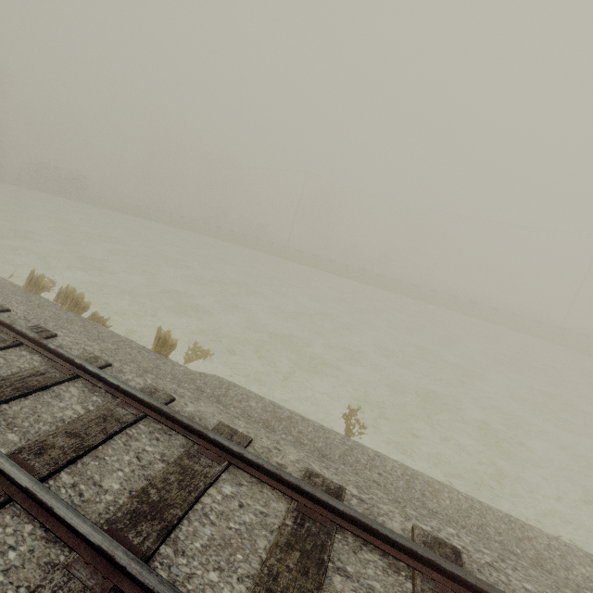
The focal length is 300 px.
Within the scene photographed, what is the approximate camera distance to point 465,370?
13711 millimetres

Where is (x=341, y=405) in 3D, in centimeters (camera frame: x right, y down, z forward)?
(126, 304, 829)

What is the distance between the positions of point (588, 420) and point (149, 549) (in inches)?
614

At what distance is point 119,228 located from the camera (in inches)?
1036

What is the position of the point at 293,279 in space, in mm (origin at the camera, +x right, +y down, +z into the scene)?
(-270, -1425, 24656)

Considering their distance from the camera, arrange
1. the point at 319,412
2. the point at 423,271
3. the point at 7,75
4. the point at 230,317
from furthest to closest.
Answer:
the point at 423,271 > the point at 7,75 > the point at 230,317 > the point at 319,412

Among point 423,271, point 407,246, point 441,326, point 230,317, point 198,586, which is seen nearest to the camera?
point 198,586

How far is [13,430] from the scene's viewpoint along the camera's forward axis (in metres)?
3.47

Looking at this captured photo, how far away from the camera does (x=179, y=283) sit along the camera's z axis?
1547cm

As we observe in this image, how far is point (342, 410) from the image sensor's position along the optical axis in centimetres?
807

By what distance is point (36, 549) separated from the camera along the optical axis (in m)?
2.47

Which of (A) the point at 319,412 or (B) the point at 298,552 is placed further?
(A) the point at 319,412

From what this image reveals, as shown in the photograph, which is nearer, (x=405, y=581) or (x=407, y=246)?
(x=405, y=581)

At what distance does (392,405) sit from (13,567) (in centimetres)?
854

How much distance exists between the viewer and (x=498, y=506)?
6109 mm

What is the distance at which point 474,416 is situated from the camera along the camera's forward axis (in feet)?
31.7

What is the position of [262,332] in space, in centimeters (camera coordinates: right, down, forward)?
(-137, 145, 1203)

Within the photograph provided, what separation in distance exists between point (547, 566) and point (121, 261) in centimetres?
1913

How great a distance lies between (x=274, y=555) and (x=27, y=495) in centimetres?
237

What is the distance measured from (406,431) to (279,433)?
4.65 metres

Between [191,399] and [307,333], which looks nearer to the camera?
[191,399]
